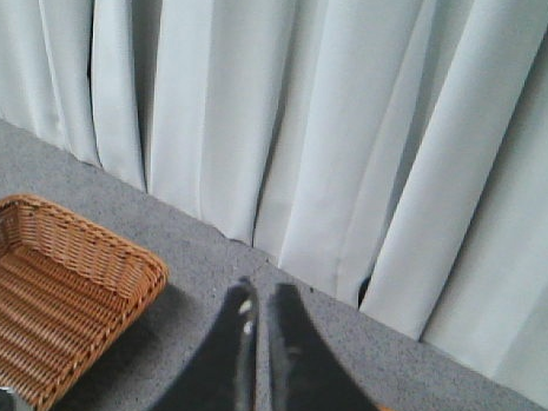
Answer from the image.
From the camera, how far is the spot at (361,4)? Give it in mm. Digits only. 496
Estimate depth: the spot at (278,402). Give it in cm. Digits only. 7.6
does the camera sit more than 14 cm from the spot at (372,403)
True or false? false
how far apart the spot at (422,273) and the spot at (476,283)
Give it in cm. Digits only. 5.8
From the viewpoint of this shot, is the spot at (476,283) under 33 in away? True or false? true
